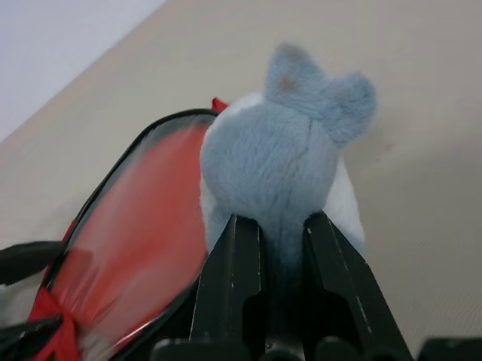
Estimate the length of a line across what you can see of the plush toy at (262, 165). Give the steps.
Physical span ≈ 4.6 cm
Edges: (200, 160), (347, 172)
Span in the image = √((347 − 200)² + (172 − 160)²) = 147 px
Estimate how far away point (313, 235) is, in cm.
7.1
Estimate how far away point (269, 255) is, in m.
0.075
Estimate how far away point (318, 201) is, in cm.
7.8
